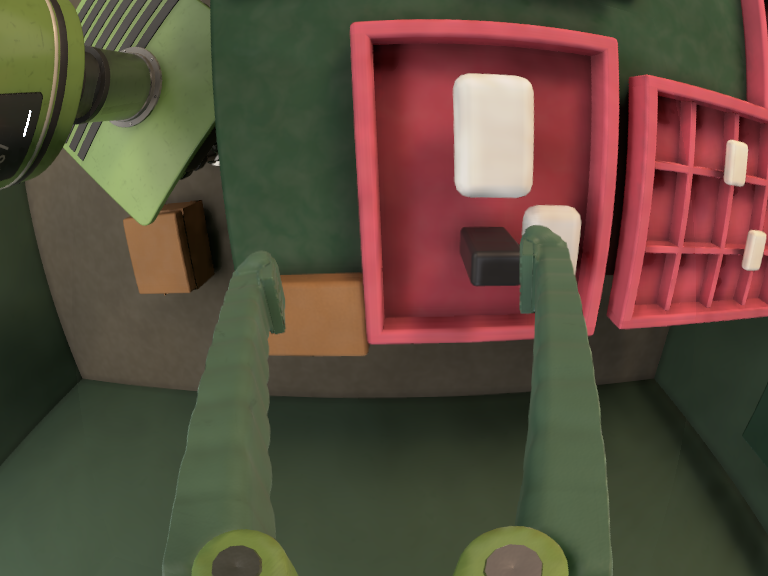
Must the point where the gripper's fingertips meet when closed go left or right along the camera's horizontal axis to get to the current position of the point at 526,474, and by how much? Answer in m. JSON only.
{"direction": "right", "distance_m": 0.021}

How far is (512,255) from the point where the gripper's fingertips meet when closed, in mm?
307

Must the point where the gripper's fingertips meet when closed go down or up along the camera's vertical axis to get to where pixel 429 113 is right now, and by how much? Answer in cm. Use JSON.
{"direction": "up", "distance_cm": 24.8}

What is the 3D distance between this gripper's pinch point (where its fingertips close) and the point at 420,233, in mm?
399

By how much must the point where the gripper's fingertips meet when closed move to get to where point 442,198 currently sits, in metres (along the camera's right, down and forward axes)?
(0.081, -0.127, 0.366)

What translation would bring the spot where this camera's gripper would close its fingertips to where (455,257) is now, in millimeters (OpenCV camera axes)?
(107, -38, 402)

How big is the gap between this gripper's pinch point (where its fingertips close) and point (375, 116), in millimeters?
402

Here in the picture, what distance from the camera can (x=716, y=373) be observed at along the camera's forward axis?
1.131 meters

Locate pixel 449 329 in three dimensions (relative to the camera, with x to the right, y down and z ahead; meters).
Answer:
(0.106, 0.067, 0.636)

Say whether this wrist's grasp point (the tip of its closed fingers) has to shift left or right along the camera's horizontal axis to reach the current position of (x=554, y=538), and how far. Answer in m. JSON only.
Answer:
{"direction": "right", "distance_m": 0.021}

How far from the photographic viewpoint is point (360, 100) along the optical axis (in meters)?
0.502

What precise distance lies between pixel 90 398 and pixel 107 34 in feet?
5.601

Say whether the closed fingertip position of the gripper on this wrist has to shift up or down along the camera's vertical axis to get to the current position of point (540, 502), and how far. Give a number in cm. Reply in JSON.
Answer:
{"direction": "down", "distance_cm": 5.2}

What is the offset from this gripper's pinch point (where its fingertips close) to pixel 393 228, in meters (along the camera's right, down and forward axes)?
(0.006, -0.082, 0.388)

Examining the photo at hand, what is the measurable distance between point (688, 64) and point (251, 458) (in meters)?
0.829

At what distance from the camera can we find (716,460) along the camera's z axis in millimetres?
1047

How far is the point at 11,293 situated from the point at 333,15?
6.116ft

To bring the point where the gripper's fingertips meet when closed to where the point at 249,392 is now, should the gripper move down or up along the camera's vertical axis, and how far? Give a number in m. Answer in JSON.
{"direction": "down", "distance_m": 0.043}

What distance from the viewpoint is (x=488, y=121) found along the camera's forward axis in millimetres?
463

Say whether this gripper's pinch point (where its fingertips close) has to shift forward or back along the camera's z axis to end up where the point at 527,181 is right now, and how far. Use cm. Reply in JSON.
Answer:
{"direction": "forward", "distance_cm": 26.0}
